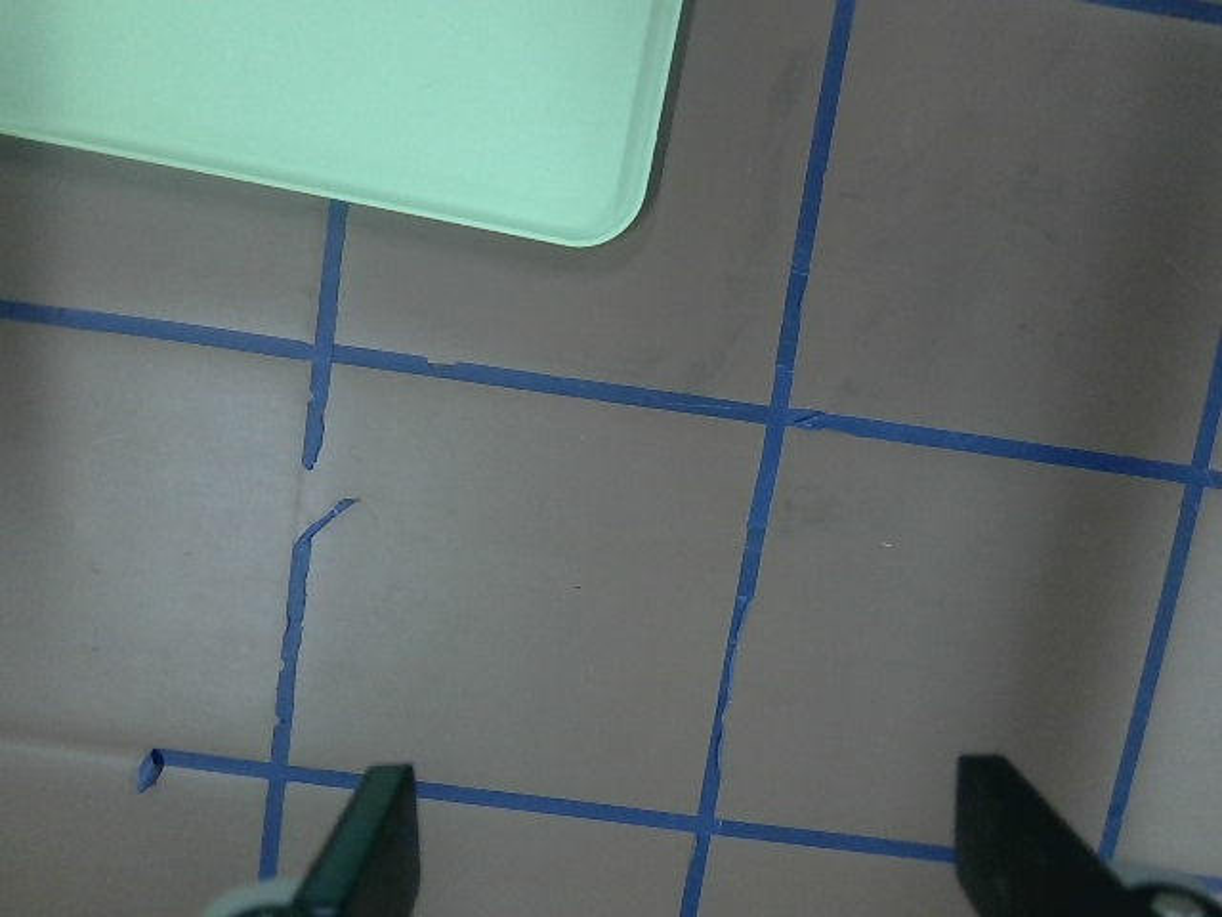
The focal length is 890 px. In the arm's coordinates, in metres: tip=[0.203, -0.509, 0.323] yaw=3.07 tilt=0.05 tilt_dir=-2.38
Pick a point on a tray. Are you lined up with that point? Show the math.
Tray: pixel (503, 115)
Spot straight below the gripper: (624, 528)
Error right in the picture ~ -0.058 m
Error up in the picture ~ 0.214 m
Picture right, in the arm's axes = (cos(yaw), sin(yaw)) = (cos(3.07), sin(3.07)) = (-0.997, 0.072)
Picture up, in the arm's axes = (-sin(yaw), cos(yaw)) = (-0.072, -0.997)
Move = error right * picture right + error up * picture up = -0.058 * (-0.997, 0.072) + 0.214 * (-0.072, -0.997) = (0.042, -0.218) m
Goal = tip + move = (0.203, -0.509) + (0.042, -0.218) = (0.245, -0.727) m
Length of the move = sqrt(0.042**2 + (-0.218)**2) = 0.222 m
Lined up (within 0.02 m)? 0.222 >= 0.02, so no
